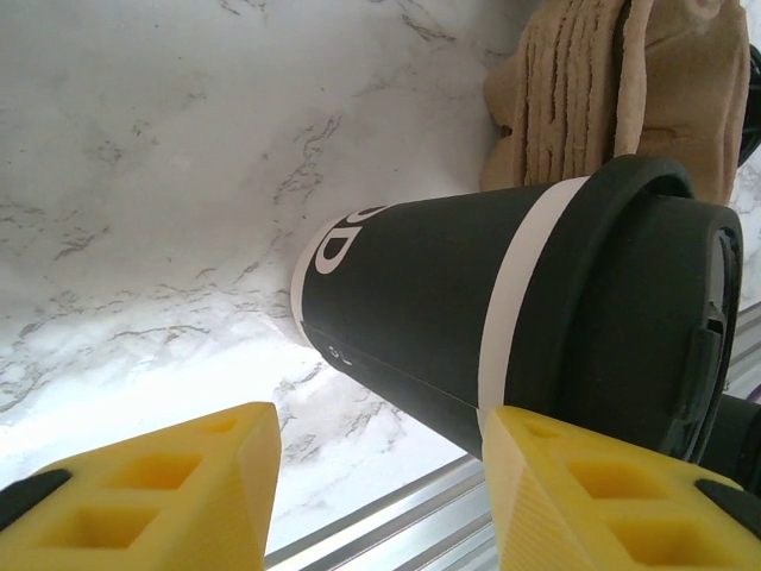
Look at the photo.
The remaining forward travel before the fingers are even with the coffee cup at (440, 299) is 2.3 cm.
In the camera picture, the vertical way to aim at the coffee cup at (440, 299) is up.
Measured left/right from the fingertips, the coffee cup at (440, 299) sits 1.3 cm right.
